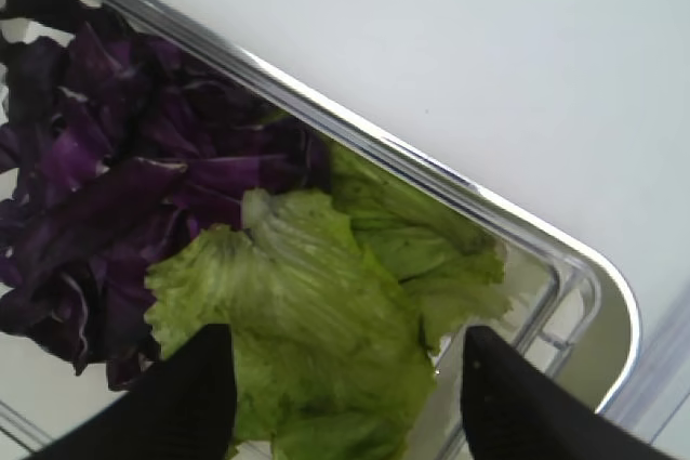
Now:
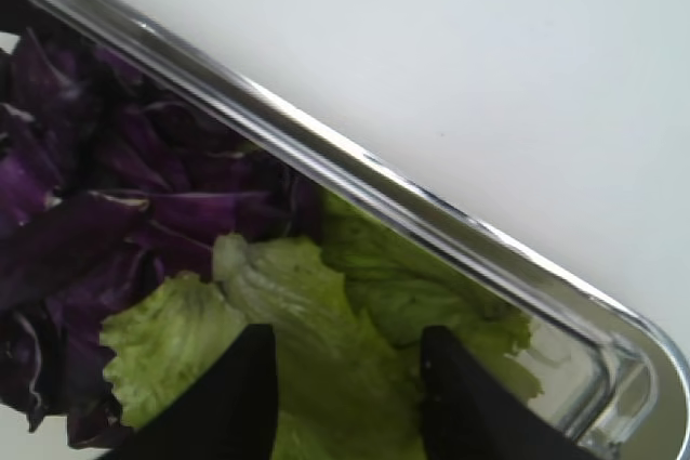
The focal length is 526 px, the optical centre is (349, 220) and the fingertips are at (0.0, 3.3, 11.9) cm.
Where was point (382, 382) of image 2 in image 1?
[383, 300]
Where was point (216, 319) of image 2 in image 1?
[246, 260]
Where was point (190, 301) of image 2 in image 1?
[223, 247]
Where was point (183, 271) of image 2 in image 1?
[215, 223]
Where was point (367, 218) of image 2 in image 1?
[367, 175]
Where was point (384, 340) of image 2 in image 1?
[383, 268]
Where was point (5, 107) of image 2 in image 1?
[63, 90]
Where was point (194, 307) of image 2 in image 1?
[226, 252]
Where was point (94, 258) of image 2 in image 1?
[136, 218]
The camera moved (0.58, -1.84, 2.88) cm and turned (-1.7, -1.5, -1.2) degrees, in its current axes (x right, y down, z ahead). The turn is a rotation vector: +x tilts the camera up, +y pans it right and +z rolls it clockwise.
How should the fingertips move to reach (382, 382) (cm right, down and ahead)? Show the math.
Match in image 1: (383, 300)
Lens distortion: small
Corrected for the turn = (383, 300) rotated by (1.7, 1.5, 1.2) degrees = (395, 285)
Disparity in y = 285 - 382 = -97 px
Pixels from centre = 285 - 220 = 65 px
Depth = (focal length × move down - pixels from centre × move ahead) / disparity = (526 × (-1.84) - 65 × 2.88) / (-97) = (-967.84 - 187.2) / (-97) = -1155.04 / (-97) = 11.9 cm
Right of the camera = (x - centre x) × depth / focal length = (382 - 349) × 11.9 / 526 = 0.7 cm
Down from the camera = (y - centre y) × depth / focal length = (382 - 220) × 11.9 / 526 = 3.7 cm
Offset = (right, down, depth) - fingertips = (0.7, 3.7, 11.9) - (0.0, 3.3, 11.9) = (0.7, 0.4, 0.0) cm
Between the fingers? yes
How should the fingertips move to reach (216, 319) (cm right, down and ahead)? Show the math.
Match in image 1: (246, 260)
Lens distortion: small
Corrected for the turn = (246, 260) rotated by (1.7, 1.5, 1.2) degrees = (260, 242)
Disparity in y = 242 - 319 = -77 px
Pixels from centre = 242 - 220 = 22 px
Depth = (focal length × move down - pixels from centre × move ahead) / disparity = (526 × (-1.84) - 22 × 2.88) / (-77) = (-967.84 - 63.36) / (-77) = -1031.2 / (-77) = 13.4 cm
Right of the camera = (x - centre x) × depth / focal length = (216 - 349) × 13.4 / 526 = -3.4 cm
Down from the camera = (y - centre y) × depth / focal length = (319 - 220) × 13.4 / 526 = 2.5 cm
Offset = (right, down, depth) - fingertips = (-3.4, 2.5, 13.4) - (0.0, 3.3, 11.9) = (-3.4, -0.8, 1.5) cm
Between the fingers? no
